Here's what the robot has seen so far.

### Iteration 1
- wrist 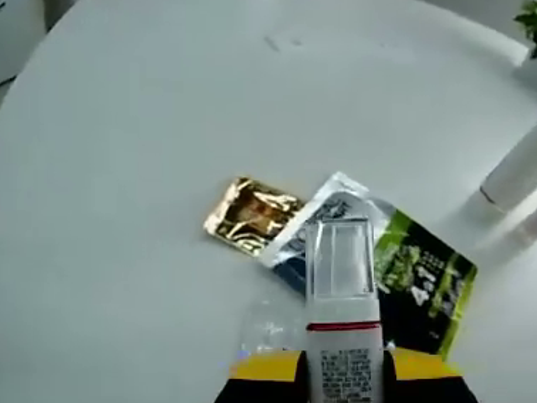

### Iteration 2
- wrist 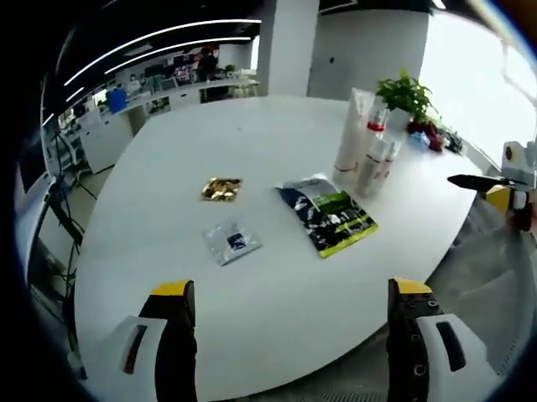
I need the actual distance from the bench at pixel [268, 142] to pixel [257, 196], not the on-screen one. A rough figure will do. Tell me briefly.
roughly 216 millimetres
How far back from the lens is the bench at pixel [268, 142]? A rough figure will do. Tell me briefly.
448 millimetres or so.
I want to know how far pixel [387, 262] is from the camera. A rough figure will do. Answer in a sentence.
I'd say 219 millimetres.
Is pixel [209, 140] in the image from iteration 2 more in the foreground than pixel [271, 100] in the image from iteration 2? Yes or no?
yes
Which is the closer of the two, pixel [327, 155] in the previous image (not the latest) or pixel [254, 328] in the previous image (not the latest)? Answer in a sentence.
Pixel [254, 328] in the previous image (not the latest) is closest.
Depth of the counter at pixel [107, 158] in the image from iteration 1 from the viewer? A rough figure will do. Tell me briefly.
Roughly 253 millimetres.
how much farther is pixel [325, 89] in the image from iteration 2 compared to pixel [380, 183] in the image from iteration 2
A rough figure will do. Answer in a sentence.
Depth difference is 2409 millimetres.
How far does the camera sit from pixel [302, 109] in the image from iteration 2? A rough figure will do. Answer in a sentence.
I'd say 773 millimetres.
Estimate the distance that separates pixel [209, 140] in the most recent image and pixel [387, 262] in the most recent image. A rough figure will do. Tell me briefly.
Best guess: 502 millimetres.
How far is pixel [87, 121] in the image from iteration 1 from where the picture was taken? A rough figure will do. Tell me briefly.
280 millimetres or so.
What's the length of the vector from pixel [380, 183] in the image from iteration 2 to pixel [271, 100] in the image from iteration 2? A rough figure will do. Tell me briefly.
Estimated: 863 millimetres.
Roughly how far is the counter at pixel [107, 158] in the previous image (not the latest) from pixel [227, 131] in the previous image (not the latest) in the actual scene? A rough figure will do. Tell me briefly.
Somewhere around 121 millimetres.
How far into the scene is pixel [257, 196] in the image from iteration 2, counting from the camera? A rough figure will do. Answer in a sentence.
The depth is 294 millimetres.
